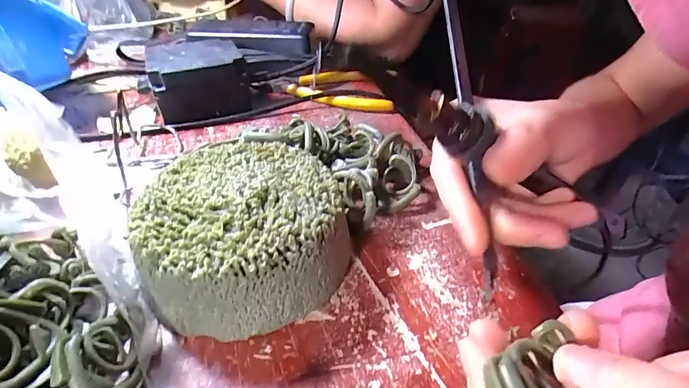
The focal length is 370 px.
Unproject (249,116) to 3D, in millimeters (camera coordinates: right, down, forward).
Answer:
(-85, -69, 332)

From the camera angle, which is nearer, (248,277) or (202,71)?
(248,277)

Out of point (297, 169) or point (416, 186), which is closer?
point (297, 169)

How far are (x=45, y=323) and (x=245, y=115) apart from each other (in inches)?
8.72

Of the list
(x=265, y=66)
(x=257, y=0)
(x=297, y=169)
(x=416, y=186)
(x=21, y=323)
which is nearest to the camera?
(x=21, y=323)

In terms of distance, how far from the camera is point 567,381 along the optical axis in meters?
0.10

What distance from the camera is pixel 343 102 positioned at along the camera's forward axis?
0.35 metres

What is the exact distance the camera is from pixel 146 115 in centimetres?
34.3

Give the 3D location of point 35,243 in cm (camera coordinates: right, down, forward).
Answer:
(-14.5, 2.3, 17.5)

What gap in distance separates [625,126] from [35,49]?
0.45m

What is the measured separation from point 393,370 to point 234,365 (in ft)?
0.22

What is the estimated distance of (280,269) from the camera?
6.24 inches

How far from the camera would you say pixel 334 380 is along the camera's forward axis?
0.510 ft

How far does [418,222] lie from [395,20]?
0.33 meters

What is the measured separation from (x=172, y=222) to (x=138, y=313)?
4.2cm

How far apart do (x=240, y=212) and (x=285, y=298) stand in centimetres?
4.4

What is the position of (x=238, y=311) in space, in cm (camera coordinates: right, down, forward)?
(-4.6, 5.1, 16.1)

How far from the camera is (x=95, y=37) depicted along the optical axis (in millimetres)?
455

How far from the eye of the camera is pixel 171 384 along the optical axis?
0.510 feet

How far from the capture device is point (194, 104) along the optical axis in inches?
12.67

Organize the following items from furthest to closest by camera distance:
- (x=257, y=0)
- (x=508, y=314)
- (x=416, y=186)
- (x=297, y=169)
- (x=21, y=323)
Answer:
1. (x=257, y=0)
2. (x=416, y=186)
3. (x=297, y=169)
4. (x=508, y=314)
5. (x=21, y=323)

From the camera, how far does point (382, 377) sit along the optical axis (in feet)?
0.51
